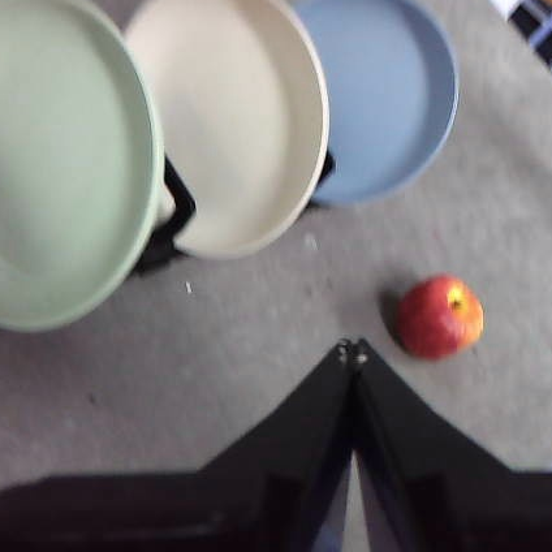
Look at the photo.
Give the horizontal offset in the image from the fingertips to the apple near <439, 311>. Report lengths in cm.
It's 7.2 cm to the right.

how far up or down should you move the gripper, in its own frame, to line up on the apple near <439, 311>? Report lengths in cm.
Shift 15.9 cm down.

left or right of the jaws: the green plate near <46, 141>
From what I can see, left.

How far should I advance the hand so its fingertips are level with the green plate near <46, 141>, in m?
0.256 m ahead.

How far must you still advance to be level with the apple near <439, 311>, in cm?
About 33.8 cm, forward only.

